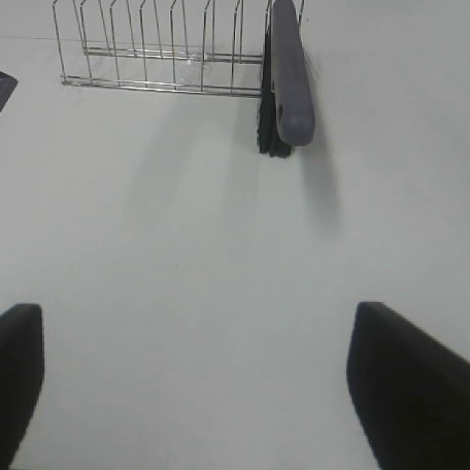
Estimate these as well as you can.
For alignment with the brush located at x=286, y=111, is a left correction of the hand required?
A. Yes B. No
B
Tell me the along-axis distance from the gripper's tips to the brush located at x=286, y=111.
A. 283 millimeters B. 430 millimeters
A
